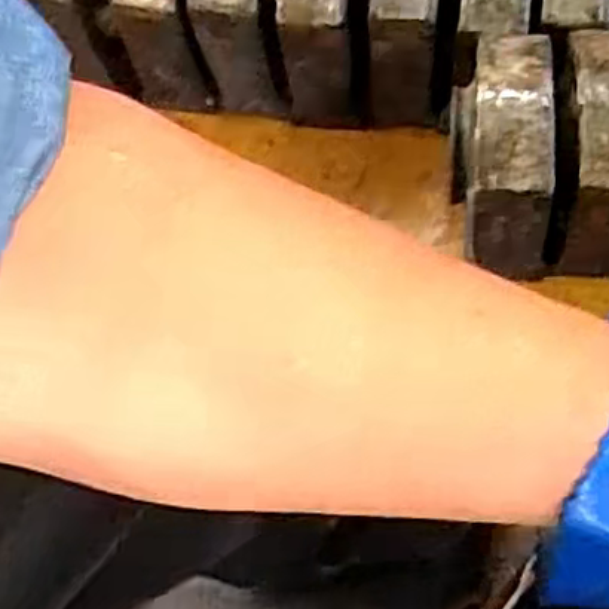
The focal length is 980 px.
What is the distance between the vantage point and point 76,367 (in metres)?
0.233

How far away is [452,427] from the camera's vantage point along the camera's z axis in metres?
0.256

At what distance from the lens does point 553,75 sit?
31.25 inches

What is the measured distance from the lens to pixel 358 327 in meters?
0.245

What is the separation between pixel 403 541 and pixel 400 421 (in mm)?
595

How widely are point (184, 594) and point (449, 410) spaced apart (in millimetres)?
586

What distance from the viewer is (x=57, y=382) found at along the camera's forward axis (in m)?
0.234

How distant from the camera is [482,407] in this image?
0.254 meters

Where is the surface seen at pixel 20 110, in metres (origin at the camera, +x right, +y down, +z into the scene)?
(-0.060, -0.042, 0.216)

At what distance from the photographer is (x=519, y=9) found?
841 millimetres

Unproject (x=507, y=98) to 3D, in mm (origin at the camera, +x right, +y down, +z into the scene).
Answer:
(166, -169, 788)

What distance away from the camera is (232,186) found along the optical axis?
0.254 meters

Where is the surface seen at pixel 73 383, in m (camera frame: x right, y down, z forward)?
(-0.053, 0.018, 0.235)

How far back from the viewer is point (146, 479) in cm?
25.9

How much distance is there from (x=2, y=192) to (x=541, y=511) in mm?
166

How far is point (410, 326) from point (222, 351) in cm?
4.9
